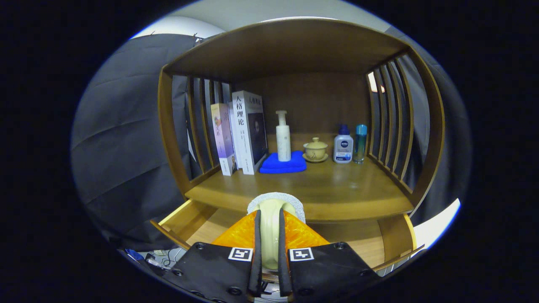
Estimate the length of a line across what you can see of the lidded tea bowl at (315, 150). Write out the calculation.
True size ≈ 7.0 cm
Opposite edges: (304, 149), (326, 149)
Size in pixels = 326 - 304 = 22 px
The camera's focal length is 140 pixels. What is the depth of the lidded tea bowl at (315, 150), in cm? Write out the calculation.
Depth = focal length * true size / size in pixels = 140 * 7.0 / 22 = 44.5 cm
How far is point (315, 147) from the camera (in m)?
0.410
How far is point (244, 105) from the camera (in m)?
0.329
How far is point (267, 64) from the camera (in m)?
0.321
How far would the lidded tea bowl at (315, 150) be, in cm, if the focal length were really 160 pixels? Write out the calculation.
Depth = focal length * true size / size in pixels = 160 * 7.0 / 22 = 50.9 cm
